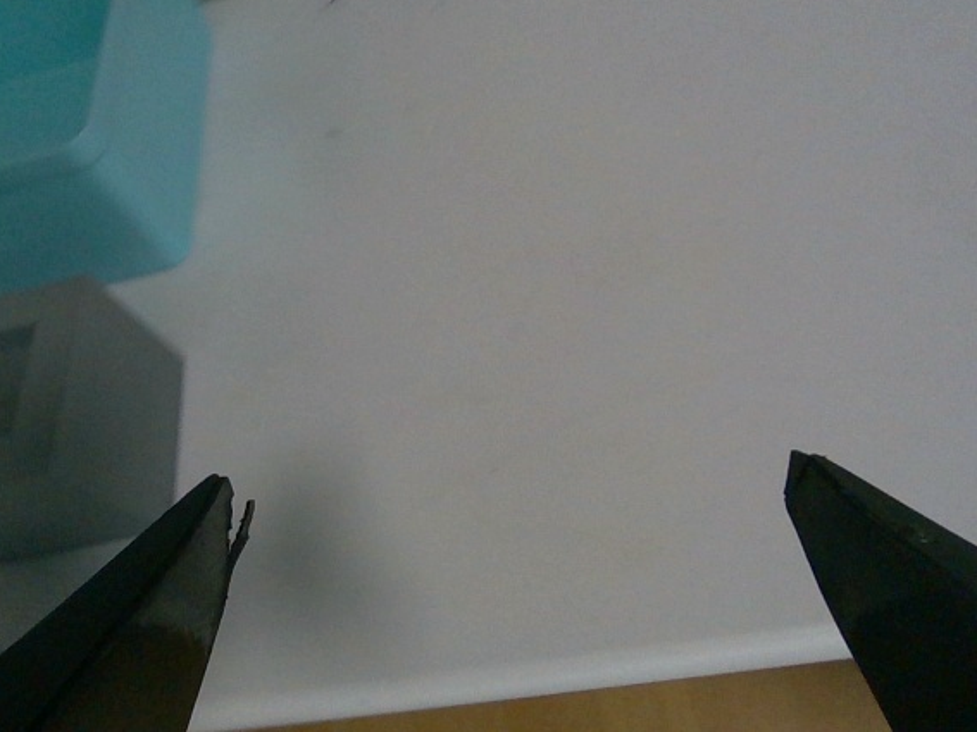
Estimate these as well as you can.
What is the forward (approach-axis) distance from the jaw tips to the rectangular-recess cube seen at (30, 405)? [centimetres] 12.9 cm
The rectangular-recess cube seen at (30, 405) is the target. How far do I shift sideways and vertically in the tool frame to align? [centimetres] Left 15.6 cm and down 8.3 cm
